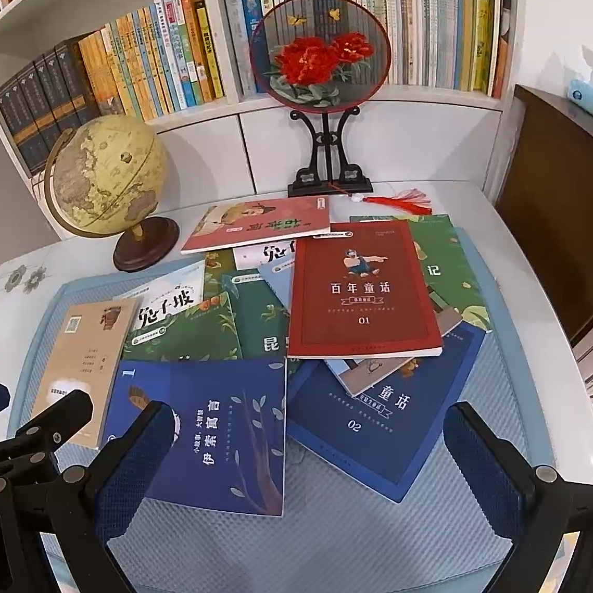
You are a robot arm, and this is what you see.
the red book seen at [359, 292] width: 16.3 cm
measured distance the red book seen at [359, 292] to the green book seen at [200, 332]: 19.8 cm
